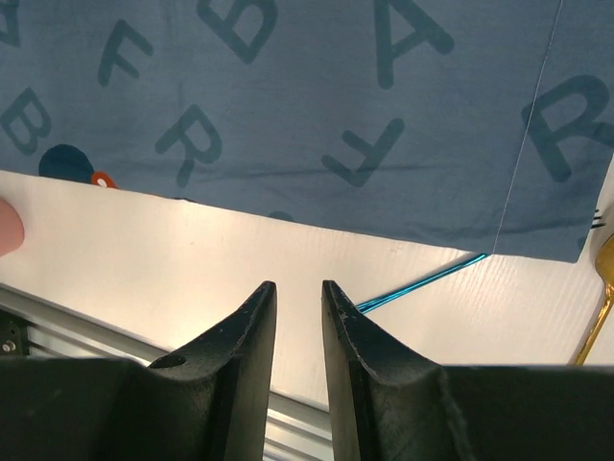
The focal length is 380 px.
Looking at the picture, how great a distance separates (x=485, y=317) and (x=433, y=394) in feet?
0.938

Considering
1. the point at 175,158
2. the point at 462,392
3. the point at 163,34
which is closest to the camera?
the point at 462,392

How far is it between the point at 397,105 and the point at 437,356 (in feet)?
0.667

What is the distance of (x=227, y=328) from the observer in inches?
3.72

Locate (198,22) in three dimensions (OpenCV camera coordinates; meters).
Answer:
(-0.080, -0.155, 0.273)

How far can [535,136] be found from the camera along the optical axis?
238mm

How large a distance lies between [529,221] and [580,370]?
256mm

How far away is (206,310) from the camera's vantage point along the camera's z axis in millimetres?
363

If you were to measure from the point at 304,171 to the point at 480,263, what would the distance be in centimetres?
14.8

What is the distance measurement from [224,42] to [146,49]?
0.068m

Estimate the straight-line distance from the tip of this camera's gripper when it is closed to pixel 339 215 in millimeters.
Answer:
150

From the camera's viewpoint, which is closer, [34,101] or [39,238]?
[34,101]

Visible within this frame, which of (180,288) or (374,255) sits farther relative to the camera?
(180,288)

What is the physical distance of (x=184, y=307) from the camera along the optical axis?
1.212 ft

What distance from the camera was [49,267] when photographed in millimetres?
405

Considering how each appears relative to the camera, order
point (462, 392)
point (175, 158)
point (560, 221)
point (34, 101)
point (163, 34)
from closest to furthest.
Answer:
point (462, 392)
point (560, 221)
point (163, 34)
point (175, 158)
point (34, 101)

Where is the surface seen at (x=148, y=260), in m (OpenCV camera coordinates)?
(-0.154, 0.026, 0.363)

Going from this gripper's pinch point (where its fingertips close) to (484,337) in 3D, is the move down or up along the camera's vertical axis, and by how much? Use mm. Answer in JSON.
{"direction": "down", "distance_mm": 62}

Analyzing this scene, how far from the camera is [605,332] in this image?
0.877 feet

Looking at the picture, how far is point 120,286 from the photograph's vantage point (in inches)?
15.16

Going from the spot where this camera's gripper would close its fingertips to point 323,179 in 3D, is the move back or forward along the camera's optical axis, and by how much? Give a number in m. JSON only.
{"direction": "forward", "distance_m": 0.137}

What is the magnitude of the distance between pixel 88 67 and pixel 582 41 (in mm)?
355

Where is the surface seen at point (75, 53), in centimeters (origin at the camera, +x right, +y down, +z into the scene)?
(-19.2, -15.0, 30.8)

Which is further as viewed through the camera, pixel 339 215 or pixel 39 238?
pixel 39 238

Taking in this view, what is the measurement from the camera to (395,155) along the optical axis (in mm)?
266

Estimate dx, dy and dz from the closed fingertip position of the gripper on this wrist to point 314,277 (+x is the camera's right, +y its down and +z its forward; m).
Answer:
(0.010, 0.016, 0.169)

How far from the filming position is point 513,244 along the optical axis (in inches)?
10.33
